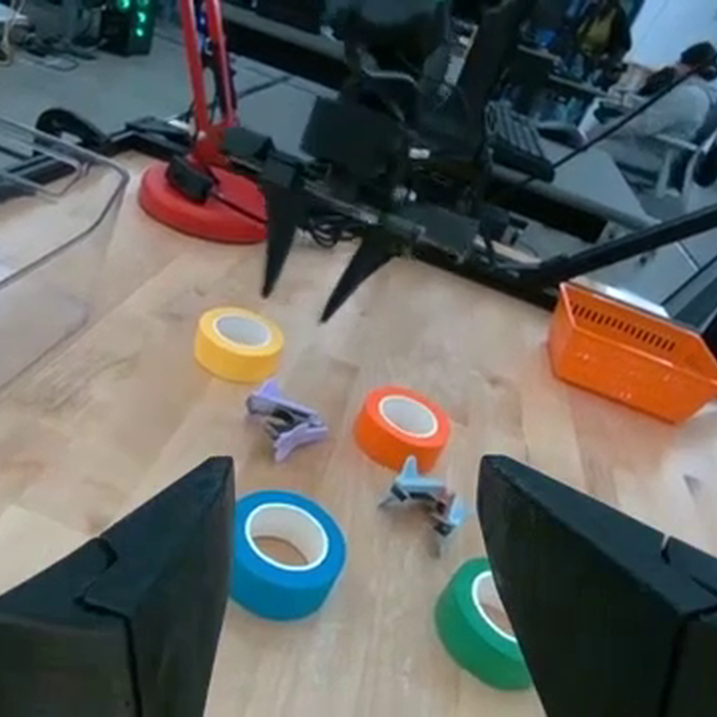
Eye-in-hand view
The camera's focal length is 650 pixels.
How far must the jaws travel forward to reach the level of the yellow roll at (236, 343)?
The yellow roll at (236, 343) is 34 centimetres ahead.
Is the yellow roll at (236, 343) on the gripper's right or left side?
For the yellow roll at (236, 343), it's left.
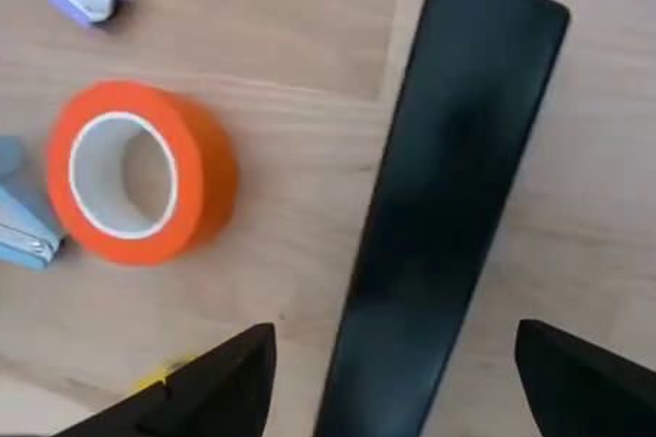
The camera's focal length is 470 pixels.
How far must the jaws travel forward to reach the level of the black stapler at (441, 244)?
The black stapler at (441, 244) is 1 centimetre ahead.
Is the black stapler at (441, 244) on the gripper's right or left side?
For the black stapler at (441, 244), it's right.
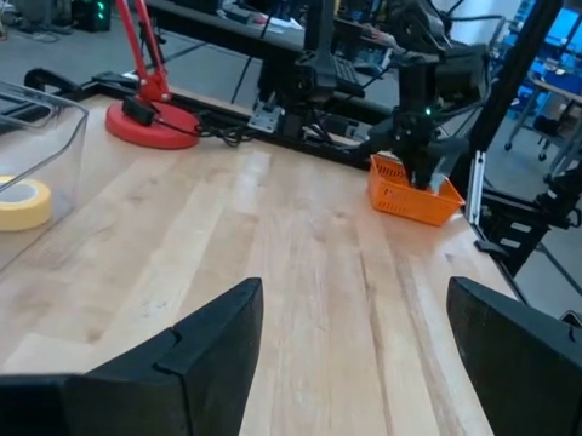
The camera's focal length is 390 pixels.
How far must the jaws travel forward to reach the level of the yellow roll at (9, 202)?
The yellow roll at (9, 202) is 25 centimetres ahead.
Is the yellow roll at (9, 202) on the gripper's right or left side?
For the yellow roll at (9, 202), it's left.
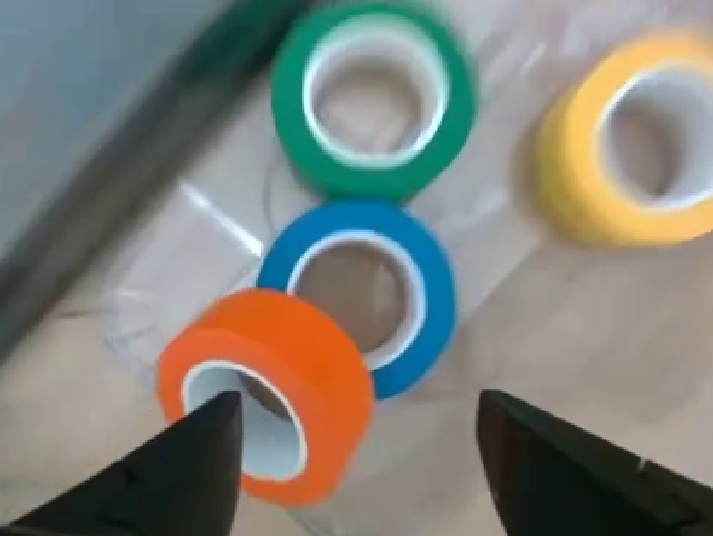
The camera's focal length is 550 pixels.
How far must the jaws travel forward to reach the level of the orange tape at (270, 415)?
The orange tape at (270, 415) is 4 centimetres ahead.
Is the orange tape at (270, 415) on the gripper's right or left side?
For the orange tape at (270, 415), it's left.
